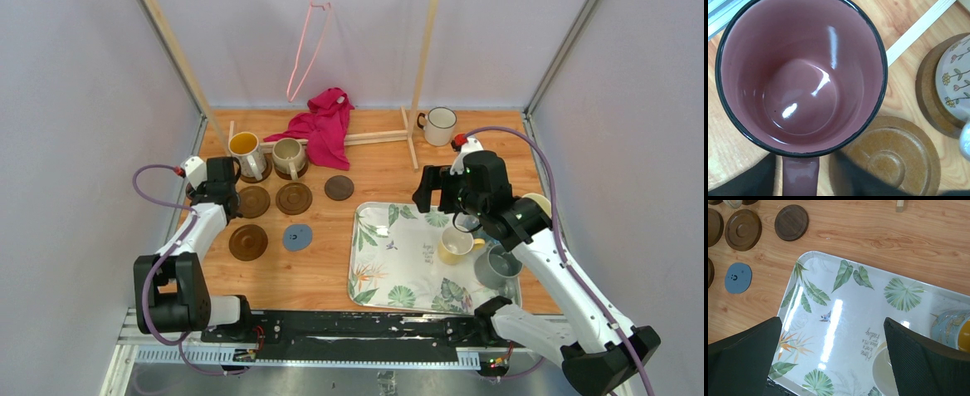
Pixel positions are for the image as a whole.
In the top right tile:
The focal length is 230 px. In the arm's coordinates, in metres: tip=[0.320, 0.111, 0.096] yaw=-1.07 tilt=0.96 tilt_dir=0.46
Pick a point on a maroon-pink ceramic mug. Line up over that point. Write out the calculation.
Maroon-pink ceramic mug: at (802, 72)
Going straight down, the gripper lands at: (804, 151)
Offset right in the image: about -0.003 m
Offset up in the image: about 0.047 m
Image right, in the arm's axes = (cos(yaw), sin(yaw)) = (cos(-1.07), sin(-1.07)) = (0.480, -0.877)
Image up, in the arm's axes = (-sin(yaw), cos(yaw)) = (0.877, 0.480)
Move = offset right * image right + offset up * image up = -0.003 * (0.480, -0.877) + 0.047 * (0.877, 0.480) = (0.040, 0.025) m
Target = tip + move = (0.320, 0.111) + (0.040, 0.025) = (0.360, 0.136) m
Distance to move = sqrt(0.040^2 + 0.025^2) = 0.047 m
Lined up before the move (within 0.02 m)? 0.047 >= 0.02, so no
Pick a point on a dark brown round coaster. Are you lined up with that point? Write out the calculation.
Dark brown round coaster: at (928, 82)
Going straight down, the gripper lands at: (804, 151)
Offset right in the image: about 0.126 m
Offset up in the image: about 0.066 m
Image right, in the arm's axes = (cos(yaw), sin(yaw)) = (cos(-1.07), sin(-1.07)) = (0.480, -0.877)
Image up, in the arm's axes = (-sin(yaw), cos(yaw)) = (0.877, 0.480)
Move = offset right * image right + offset up * image up = 0.126 * (0.480, -0.877) + 0.066 * (0.877, 0.480) = (0.118, -0.079) m
Target = tip + move = (0.320, 0.111) + (0.118, -0.079) = (0.438, 0.032) m
Distance to move = sqrt(0.118^2 + (-0.079)^2) = 0.142 m
Lined up (within 0.02 m)? 0.142 >= 0.02, so no
